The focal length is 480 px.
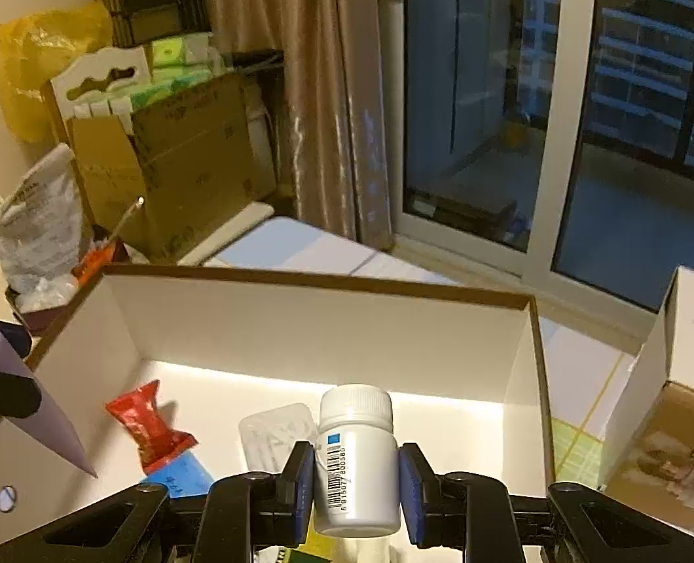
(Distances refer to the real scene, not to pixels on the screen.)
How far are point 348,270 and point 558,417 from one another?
24.6cm

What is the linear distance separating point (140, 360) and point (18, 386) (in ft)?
0.73

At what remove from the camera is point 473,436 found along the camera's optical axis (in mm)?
326

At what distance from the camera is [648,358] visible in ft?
0.83

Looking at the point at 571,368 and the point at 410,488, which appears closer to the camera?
the point at 410,488

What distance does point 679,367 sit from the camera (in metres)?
0.20

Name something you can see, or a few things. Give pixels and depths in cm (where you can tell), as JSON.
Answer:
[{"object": "red packet", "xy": [149, 426], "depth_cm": 32.6}, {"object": "box", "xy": [522, 370]}, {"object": "white pill bottle", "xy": [359, 461], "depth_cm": 11.6}]

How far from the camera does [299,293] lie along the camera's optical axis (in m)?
0.33

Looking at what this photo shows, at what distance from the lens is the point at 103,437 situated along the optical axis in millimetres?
326

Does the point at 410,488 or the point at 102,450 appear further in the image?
the point at 102,450

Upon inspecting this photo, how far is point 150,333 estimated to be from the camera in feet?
1.22

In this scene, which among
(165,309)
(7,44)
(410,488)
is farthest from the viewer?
(7,44)

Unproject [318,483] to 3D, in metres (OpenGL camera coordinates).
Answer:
(-0.007, -0.051, -0.116)

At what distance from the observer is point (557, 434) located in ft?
1.04

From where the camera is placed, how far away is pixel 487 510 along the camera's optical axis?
2.99 inches

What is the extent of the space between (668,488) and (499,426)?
0.13m

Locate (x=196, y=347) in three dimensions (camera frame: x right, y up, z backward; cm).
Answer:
(-12.0, -5.1, -37.4)

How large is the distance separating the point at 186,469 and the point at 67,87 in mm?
1282
